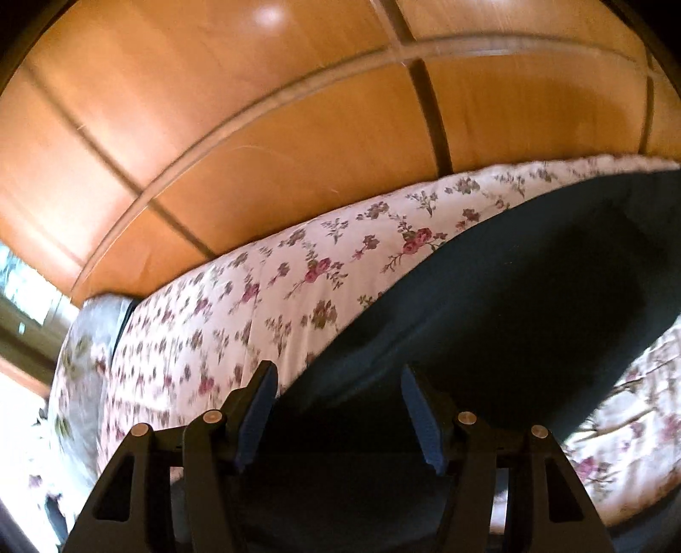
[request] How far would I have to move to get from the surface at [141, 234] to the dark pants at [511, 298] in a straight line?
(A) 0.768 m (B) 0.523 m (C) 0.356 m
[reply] B
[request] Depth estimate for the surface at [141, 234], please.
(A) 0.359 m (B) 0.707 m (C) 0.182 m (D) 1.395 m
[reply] A
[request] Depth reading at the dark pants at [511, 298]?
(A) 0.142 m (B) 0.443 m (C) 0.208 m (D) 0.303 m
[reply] A
